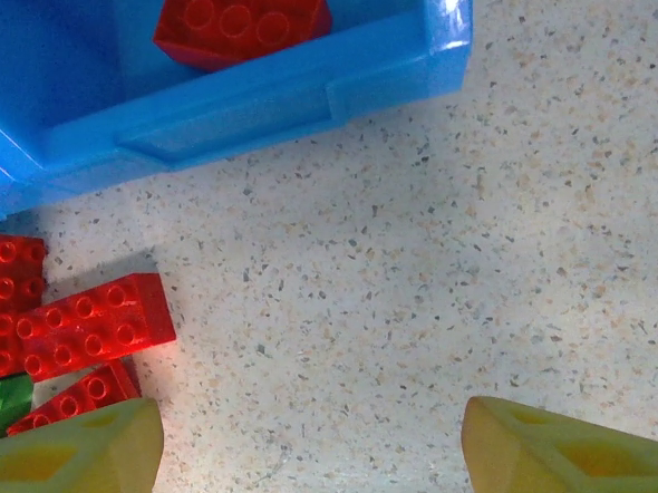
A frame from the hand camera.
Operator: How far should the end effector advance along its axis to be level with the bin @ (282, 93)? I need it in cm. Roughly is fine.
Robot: 7 cm
